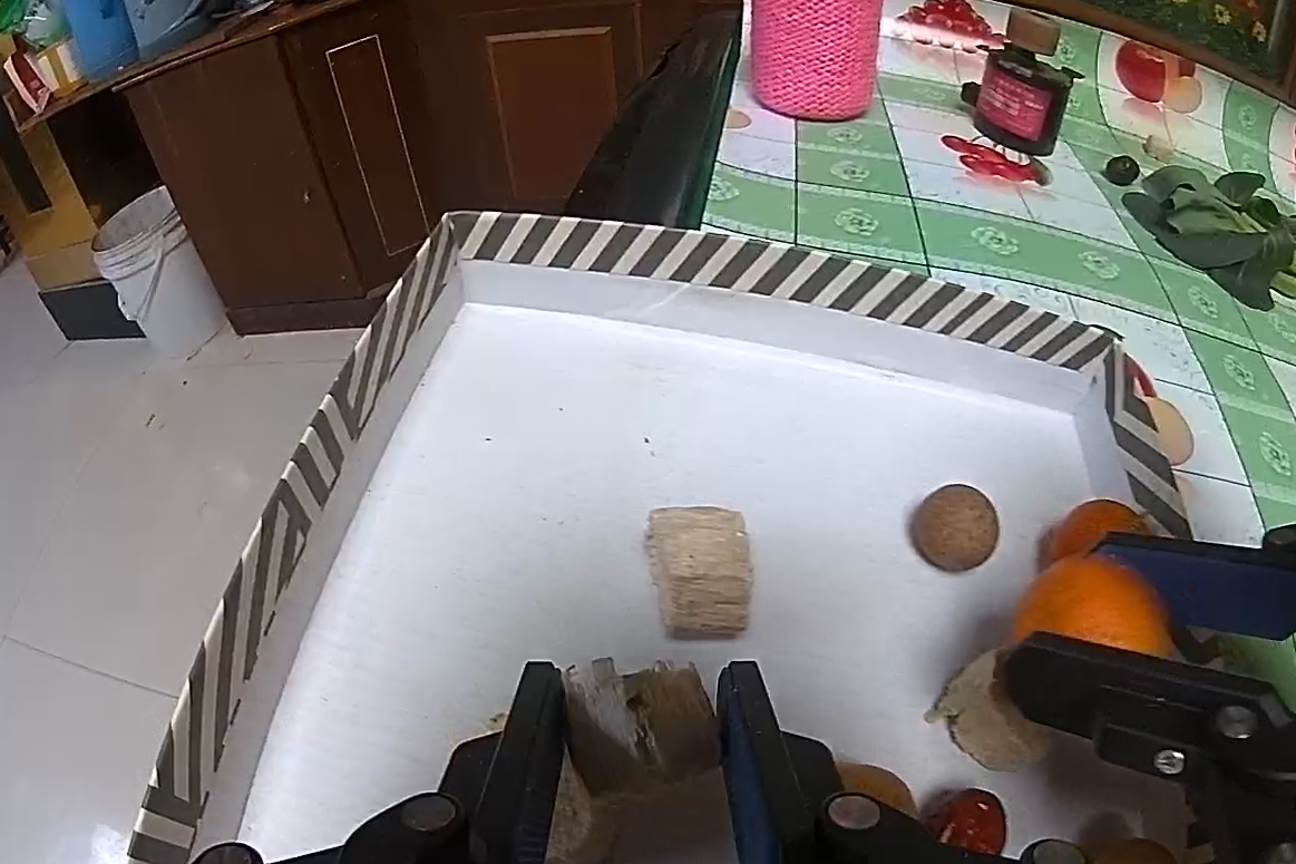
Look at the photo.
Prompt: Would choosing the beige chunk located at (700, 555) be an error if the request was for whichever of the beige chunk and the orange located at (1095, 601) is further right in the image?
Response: Yes.

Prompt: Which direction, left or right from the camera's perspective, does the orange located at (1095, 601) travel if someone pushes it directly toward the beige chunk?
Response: Left.

